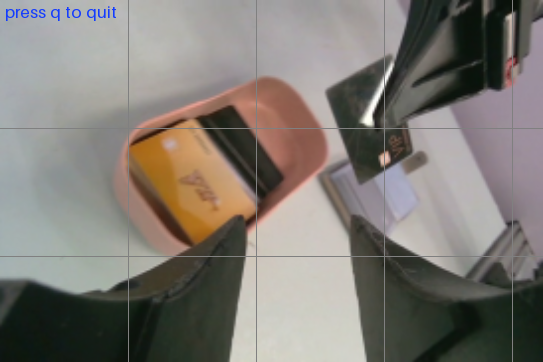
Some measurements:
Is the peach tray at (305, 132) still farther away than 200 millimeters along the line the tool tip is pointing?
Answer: no
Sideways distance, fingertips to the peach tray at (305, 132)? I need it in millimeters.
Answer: 7 millimeters right or so.
